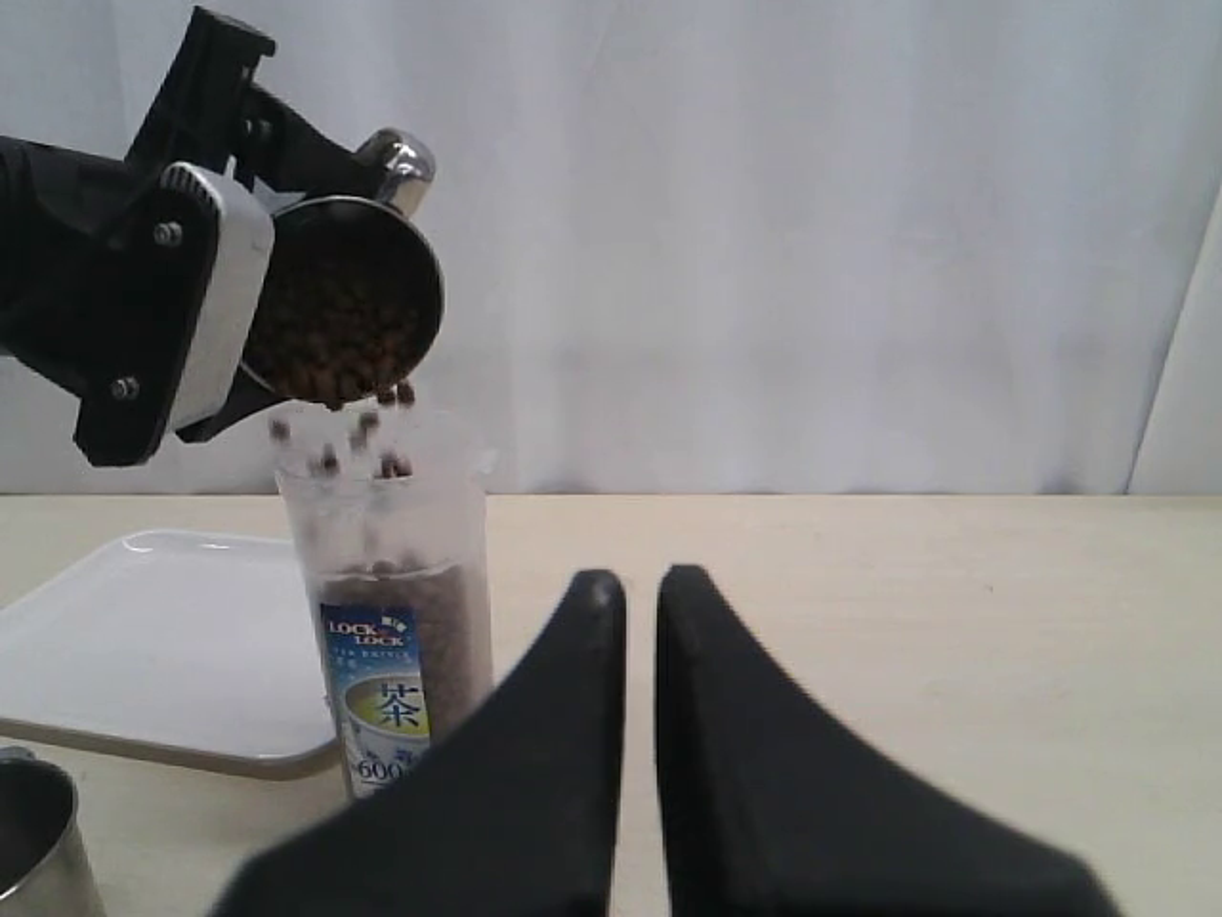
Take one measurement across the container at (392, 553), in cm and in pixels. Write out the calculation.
True size ≈ 7.0 cm
Opposite edges: (311, 606), (486, 565)
Apparent size = sqrt((486 - 311)^2 + (606 - 565)^2) = 180 px
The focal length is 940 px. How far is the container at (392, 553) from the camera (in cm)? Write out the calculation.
Distance = focal length * true size / apparent size = 940 * 7.0 / 180 = 36.6 cm
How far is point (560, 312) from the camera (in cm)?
69.0
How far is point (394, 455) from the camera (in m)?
0.381
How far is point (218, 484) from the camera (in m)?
0.766
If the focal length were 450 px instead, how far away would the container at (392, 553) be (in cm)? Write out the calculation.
Distance = focal length * true size / apparent size = 450 * 7.0 / 180 = 17.5 cm
